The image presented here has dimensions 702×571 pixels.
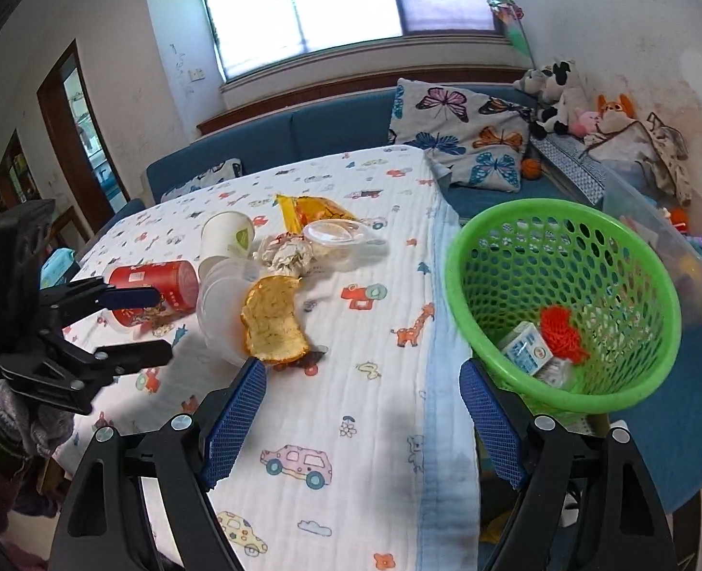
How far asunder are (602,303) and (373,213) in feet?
1.13

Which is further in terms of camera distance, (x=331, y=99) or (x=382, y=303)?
(x=331, y=99)

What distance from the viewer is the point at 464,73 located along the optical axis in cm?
116.3

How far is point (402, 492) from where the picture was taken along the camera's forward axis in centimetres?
14.4

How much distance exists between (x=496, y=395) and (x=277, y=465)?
0.517ft

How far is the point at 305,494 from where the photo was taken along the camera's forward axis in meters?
0.15

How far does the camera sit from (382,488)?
0.487ft

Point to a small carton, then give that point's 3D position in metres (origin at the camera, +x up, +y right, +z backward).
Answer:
(529, 351), at (-0.091, 0.246, -0.351)

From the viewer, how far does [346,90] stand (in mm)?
1336

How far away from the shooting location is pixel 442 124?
1005 millimetres

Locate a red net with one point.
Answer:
(560, 334)

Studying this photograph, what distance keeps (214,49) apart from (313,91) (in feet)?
3.62

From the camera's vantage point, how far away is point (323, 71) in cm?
158.1

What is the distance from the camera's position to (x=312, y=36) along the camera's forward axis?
1.49m

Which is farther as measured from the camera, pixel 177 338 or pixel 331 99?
pixel 331 99

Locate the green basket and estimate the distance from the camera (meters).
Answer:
[476,271], 0.324 meters

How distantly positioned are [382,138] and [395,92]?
219mm

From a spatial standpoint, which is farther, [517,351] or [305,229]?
[517,351]

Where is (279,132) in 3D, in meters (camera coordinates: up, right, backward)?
(0.729, -0.347, -1.258)

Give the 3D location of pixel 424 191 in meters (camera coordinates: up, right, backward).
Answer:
(0.133, 0.103, -0.396)
